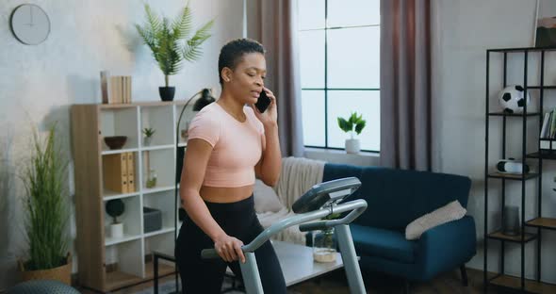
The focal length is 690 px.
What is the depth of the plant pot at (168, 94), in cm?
519.9
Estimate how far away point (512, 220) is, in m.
4.512
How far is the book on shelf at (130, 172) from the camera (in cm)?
495.7
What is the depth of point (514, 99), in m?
4.461
